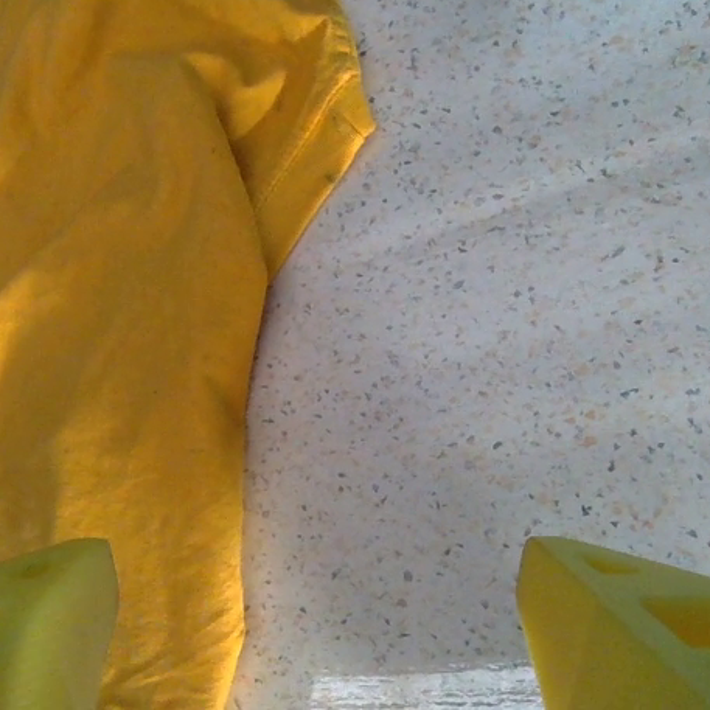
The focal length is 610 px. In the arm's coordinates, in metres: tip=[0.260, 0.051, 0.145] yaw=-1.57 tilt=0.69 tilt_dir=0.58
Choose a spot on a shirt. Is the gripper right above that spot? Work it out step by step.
Shirt: pixel (41, 275)
Spot straight below the gripper: (472, 474)
Offset right in the picture ≈ -0.197 m
Offset up in the picture ≈ 0.089 m
Picture right, in the arm's axes = (cos(yaw), sin(yaw)) = (cos(-1.57), sin(-1.57)) = (0.001, -1.000)
Picture up, in the arm's axes = (-sin(yaw), cos(yaw)) = (1.000, 0.001)
Move = offset right × picture right + offset up × picture up = -0.197 × (0.001, -1.000) + 0.089 × (1.000, 0.001) = (0.089, 0.197) m
New position = tip + move = (0.260, 0.051) + (0.089, 0.197) = (0.349, 0.248) m
Distance to move = √(0.089² + 0.197²) = 0.216 m
Lined up (within 0.02 m)? 0.216 ≥ 0.02, so no
